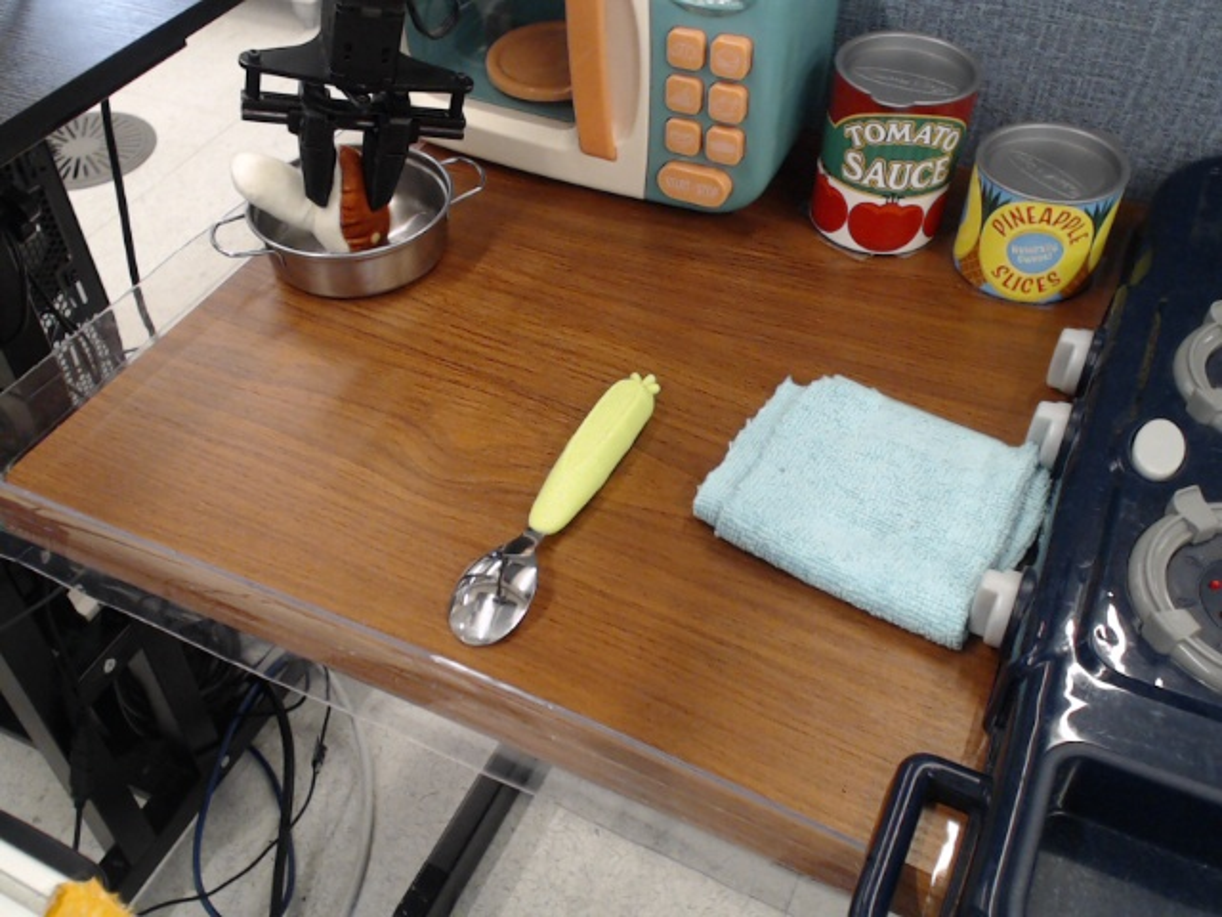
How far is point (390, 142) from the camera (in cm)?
53.5
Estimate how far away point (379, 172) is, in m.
0.546
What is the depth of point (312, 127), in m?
0.519
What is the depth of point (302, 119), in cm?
51.6
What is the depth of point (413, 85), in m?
0.524
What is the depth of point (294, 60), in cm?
51.2
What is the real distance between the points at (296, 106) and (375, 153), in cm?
4.4
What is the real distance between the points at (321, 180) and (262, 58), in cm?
5.9
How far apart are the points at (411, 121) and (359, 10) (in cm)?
5.7
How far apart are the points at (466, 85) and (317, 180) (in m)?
0.082
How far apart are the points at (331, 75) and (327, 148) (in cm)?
3.4
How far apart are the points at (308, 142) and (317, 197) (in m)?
0.031
